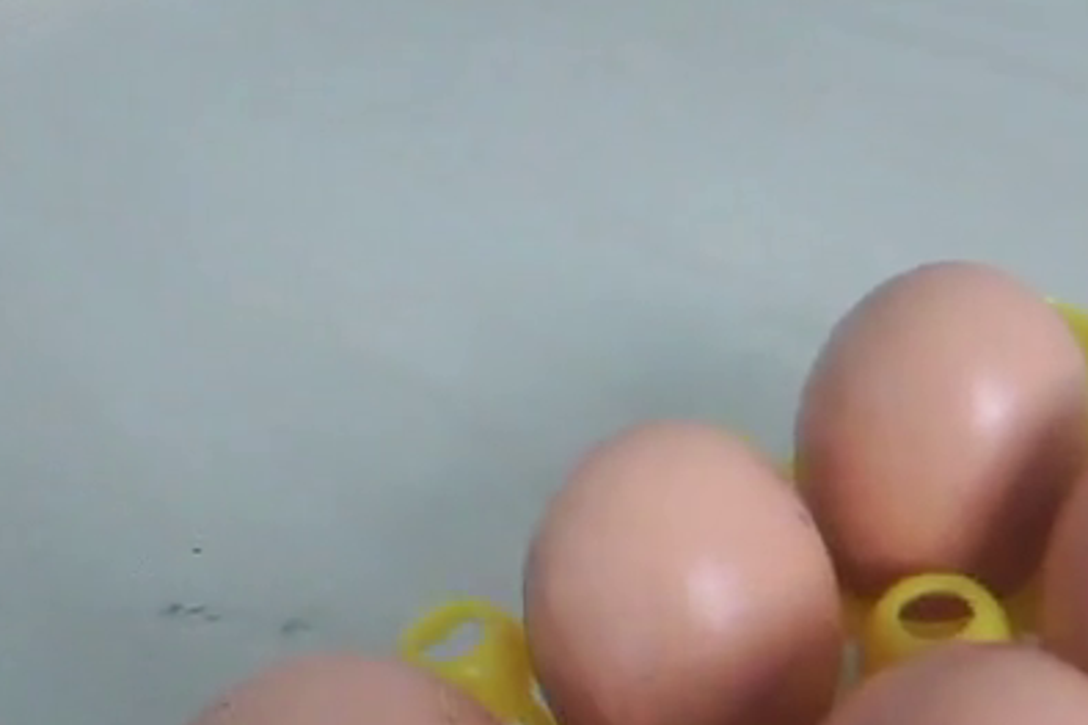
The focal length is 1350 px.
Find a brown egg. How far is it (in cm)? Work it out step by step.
Location: (676, 599)
Edge pixels: (524, 610), (838, 610)
Size in the image = 838 - 524 = 314 px
Real size ≈ 4.1 cm
Depth = focal length · real size / size in the image = 1350 · 4.1 / 314 = 17.6 cm
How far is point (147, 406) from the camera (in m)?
0.33
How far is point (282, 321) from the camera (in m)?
0.35
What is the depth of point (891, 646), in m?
0.17
